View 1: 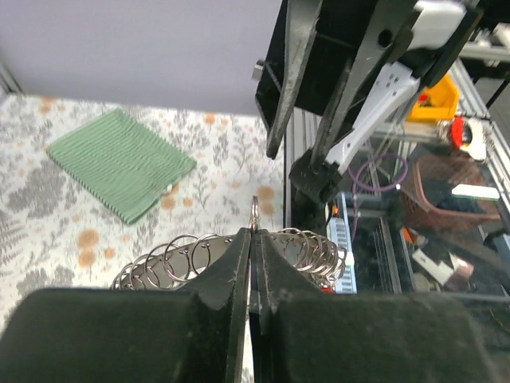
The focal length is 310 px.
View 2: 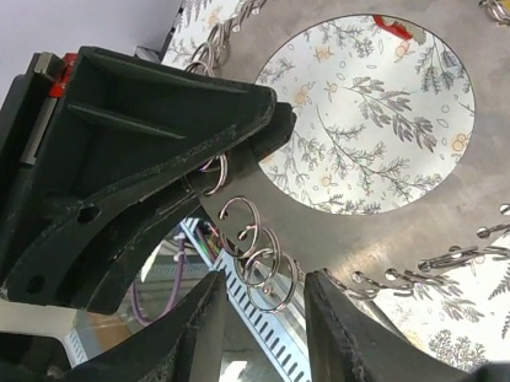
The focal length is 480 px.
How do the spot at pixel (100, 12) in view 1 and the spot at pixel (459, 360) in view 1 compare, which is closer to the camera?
The spot at pixel (459, 360) in view 1
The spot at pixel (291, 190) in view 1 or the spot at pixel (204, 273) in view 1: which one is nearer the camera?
The spot at pixel (204, 273) in view 1
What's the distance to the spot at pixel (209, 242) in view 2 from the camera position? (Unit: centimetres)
58.3 centimetres
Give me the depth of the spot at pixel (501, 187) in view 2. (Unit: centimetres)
15.8 centimetres
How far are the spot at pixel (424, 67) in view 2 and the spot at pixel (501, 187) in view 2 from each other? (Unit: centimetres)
26.3 centimetres
